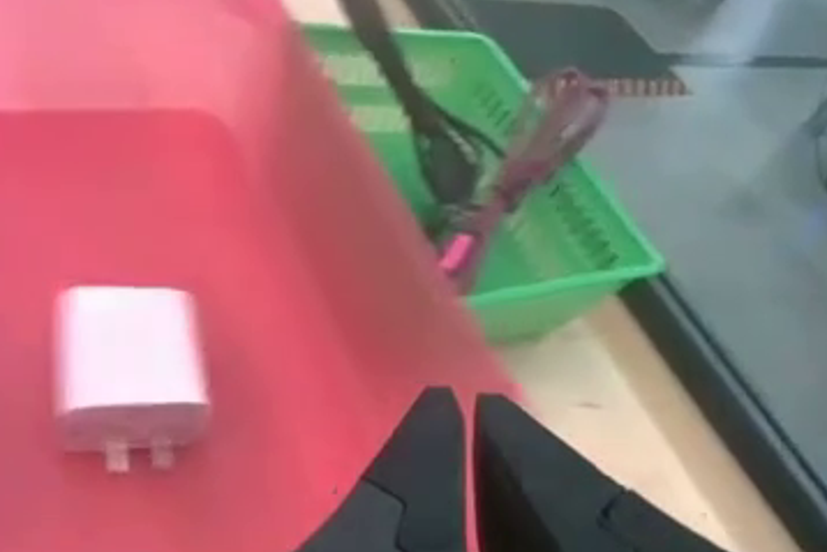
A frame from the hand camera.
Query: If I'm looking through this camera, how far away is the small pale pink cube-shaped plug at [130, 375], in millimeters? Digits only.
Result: 219
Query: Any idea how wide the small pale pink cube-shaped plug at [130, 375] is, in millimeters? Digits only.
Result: 42
